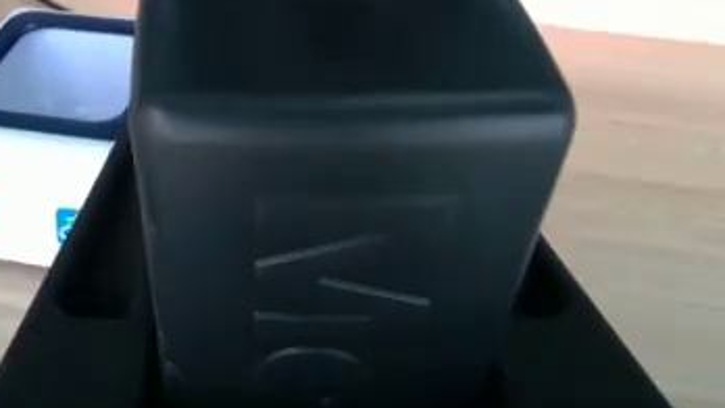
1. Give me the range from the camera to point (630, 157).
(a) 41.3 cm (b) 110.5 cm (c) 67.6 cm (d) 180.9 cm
a
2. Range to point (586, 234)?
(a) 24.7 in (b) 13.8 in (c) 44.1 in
b
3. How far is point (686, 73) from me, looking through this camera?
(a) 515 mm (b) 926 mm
a
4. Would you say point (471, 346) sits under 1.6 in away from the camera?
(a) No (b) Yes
a
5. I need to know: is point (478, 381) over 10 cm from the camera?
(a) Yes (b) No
b
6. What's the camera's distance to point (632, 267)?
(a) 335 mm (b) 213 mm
a
